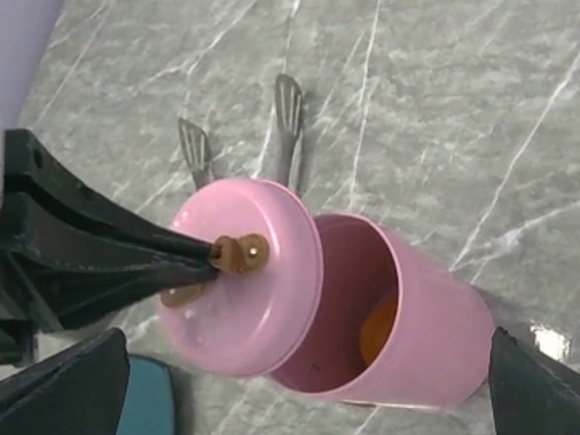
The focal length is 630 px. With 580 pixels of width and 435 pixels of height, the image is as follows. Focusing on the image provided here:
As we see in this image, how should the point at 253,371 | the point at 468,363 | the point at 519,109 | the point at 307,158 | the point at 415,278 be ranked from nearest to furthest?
the point at 253,371, the point at 415,278, the point at 468,363, the point at 519,109, the point at 307,158

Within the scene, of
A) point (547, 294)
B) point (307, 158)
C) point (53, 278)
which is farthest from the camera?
point (307, 158)

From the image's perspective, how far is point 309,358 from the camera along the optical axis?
0.391 metres

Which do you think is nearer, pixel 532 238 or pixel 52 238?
pixel 52 238

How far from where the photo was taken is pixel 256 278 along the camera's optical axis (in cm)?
31.6

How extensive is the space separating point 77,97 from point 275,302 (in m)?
0.641

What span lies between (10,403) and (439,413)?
1.306 ft

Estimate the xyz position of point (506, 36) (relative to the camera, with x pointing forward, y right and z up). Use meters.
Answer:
(0.516, 0.177, 0.147)

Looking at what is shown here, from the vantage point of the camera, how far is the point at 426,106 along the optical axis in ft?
1.768

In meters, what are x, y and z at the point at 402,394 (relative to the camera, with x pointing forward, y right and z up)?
(0.369, 0.067, -0.106)

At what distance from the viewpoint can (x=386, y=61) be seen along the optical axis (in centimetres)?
57.9

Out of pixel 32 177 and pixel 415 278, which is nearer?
pixel 32 177

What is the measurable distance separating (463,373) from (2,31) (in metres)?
0.821

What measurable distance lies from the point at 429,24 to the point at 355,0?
9.2cm

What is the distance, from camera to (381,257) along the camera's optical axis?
0.425m

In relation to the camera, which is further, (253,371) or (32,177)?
(253,371)

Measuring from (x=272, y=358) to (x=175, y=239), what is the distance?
7.6 cm

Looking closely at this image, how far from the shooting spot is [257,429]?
0.536 m

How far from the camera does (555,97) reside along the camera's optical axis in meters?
0.475

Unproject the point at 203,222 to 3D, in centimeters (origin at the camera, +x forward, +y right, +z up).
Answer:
(34.5, -4.6, -0.3)

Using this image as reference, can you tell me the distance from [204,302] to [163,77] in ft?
1.596

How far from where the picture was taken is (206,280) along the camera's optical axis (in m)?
0.325

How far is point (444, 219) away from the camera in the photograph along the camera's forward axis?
49.7cm
